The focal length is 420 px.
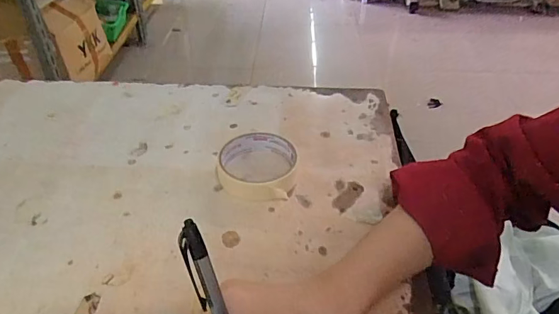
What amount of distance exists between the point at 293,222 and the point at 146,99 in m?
0.292

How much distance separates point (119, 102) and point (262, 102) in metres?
0.193

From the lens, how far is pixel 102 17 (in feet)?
6.532

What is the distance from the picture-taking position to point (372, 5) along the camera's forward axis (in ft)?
8.924

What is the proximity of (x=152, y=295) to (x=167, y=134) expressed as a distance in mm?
217

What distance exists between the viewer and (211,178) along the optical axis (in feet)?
1.459

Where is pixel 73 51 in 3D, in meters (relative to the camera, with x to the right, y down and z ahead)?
(-0.803, -0.413, 1.609)

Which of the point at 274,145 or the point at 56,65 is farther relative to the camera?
the point at 56,65

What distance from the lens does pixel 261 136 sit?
472mm

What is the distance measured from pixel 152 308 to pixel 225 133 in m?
0.235

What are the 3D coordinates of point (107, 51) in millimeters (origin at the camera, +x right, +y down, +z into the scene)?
(-736, -453, 1774)

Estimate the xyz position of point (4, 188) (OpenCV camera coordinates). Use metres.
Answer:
(-0.295, 0.034, 0.435)

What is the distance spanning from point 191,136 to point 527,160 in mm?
341

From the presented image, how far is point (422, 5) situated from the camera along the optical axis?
8.202 ft

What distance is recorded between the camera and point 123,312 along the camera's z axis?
328mm

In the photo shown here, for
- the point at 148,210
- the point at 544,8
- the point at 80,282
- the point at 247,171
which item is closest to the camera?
the point at 80,282

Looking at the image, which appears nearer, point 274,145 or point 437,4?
point 274,145

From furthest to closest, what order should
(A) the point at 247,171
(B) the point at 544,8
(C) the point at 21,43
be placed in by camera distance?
(B) the point at 544,8
(C) the point at 21,43
(A) the point at 247,171

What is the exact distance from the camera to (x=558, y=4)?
7.984 feet

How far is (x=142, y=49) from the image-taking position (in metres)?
2.432

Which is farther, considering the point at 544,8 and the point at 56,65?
the point at 544,8

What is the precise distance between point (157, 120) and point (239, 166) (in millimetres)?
140

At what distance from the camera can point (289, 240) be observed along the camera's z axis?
38.6 cm
